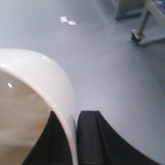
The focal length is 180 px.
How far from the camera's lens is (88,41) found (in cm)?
143.8

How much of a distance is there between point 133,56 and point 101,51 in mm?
237

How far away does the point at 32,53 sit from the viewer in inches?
6.06

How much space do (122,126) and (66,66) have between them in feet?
1.88

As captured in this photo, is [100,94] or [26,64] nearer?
[26,64]

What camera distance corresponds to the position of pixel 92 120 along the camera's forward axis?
0.10 metres

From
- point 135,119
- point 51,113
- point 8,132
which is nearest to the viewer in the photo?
point 51,113

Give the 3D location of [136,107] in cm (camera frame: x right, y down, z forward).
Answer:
(33.1, 15.1, 112.0)

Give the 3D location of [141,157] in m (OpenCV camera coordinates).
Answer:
(0.023, 0.029, 0.073)

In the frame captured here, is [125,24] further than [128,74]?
Yes

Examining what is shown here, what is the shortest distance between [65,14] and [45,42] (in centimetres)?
38.3

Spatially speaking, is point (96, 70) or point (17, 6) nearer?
point (96, 70)

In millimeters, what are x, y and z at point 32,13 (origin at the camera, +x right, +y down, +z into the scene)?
(-482, -666, 1666)

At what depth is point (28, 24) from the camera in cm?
158.1

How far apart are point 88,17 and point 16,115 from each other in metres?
1.55

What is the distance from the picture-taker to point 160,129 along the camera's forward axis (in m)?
1.05

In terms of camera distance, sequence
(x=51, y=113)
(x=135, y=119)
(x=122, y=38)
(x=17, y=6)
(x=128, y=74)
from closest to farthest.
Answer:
(x=51, y=113) → (x=135, y=119) → (x=128, y=74) → (x=122, y=38) → (x=17, y=6)

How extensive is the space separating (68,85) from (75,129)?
68mm

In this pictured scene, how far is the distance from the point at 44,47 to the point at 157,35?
0.91 meters

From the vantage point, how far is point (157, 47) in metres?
1.37

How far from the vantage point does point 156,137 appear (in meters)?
1.02

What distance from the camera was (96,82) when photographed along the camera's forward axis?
1.23 metres

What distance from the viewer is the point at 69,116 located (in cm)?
10.7
